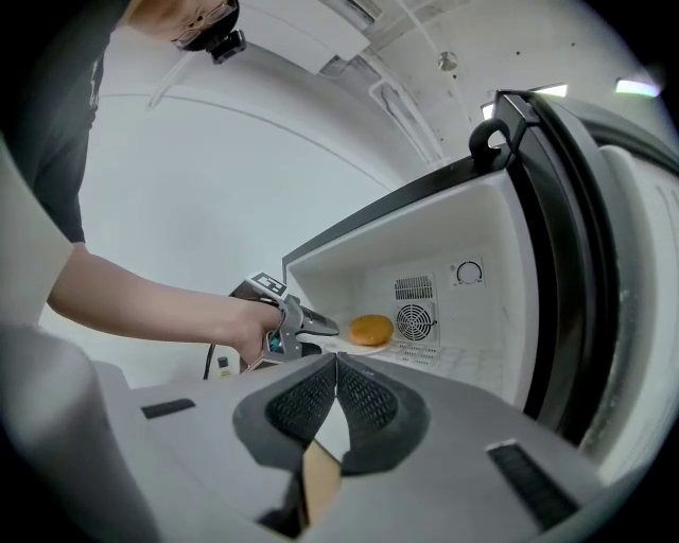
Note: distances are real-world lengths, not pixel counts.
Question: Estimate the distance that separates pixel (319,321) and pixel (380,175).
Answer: ~154.8 cm

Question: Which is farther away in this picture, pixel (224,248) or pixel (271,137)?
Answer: It's pixel (271,137).

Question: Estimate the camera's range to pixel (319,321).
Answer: The camera is 26.6 cm from pixel (319,321).

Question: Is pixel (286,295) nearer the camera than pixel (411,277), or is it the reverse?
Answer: Looks like pixel (286,295).

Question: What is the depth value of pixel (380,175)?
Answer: Approximately 136.8 cm.

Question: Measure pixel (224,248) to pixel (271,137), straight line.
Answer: Roughly 64.6 cm in a straight line.

